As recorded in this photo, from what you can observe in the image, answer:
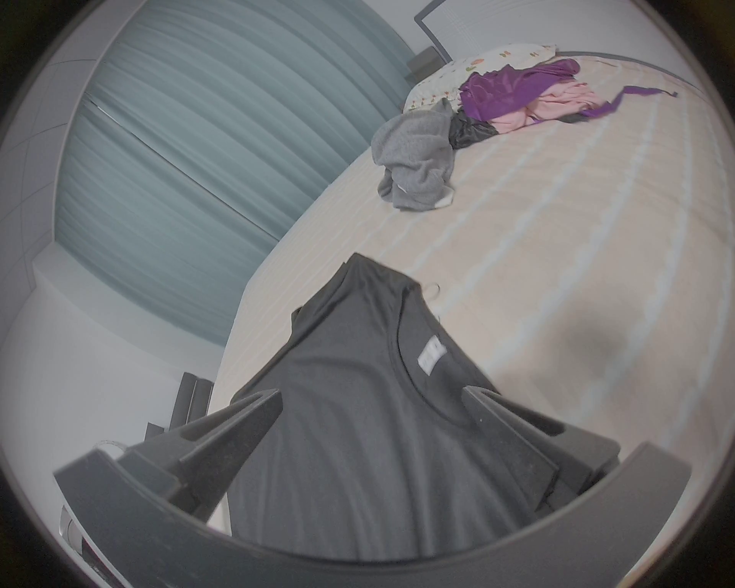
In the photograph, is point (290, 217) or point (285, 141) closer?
point (285, 141)

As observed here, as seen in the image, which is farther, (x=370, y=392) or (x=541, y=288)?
(x=370, y=392)

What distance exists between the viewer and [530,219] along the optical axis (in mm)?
171

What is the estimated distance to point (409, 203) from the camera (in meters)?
0.304

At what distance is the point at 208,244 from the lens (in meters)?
1.339

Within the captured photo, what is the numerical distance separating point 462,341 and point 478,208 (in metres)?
0.178

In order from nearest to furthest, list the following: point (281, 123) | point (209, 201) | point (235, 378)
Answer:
1. point (235, 378)
2. point (281, 123)
3. point (209, 201)

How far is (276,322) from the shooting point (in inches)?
19.98

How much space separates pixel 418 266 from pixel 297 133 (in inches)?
54.10

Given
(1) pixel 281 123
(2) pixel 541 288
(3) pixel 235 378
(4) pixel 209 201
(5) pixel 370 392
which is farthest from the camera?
(4) pixel 209 201

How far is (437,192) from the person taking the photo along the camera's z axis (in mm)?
268

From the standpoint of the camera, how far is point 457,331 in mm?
178

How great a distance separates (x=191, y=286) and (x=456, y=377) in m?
2.263

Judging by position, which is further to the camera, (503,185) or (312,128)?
(312,128)

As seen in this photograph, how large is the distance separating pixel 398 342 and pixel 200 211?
1745 mm

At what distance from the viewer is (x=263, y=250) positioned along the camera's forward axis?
4.885 ft

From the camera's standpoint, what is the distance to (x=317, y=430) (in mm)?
221

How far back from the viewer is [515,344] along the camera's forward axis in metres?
0.137

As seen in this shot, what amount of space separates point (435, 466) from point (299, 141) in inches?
61.46

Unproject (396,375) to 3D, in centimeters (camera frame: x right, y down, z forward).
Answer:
(3.0, 8.2, 19.0)

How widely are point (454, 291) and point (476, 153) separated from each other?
11.39 inches

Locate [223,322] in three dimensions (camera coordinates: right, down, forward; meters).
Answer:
(-1.623, 0.312, 1.926)

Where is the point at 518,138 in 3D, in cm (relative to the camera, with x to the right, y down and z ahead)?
(25.9, -26.7, 23.1)
